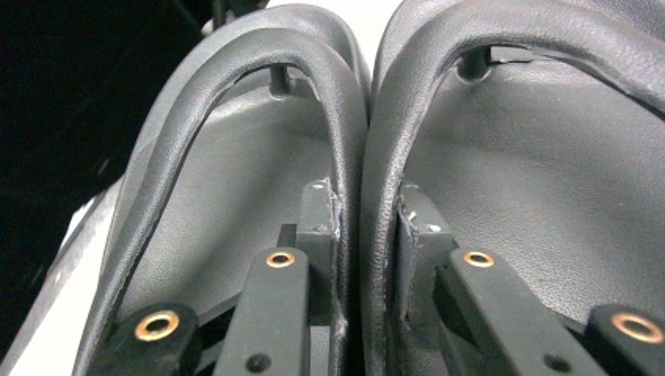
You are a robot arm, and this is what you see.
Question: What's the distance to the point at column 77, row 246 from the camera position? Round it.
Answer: About 43 inches

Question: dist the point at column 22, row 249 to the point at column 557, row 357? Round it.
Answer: About 55 inches

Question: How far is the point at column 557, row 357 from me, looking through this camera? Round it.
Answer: About 2 inches

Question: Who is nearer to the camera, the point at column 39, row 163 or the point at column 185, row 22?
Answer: The point at column 39, row 163

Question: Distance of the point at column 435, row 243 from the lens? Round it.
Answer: About 3 inches

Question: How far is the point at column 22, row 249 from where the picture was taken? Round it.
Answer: About 40 inches

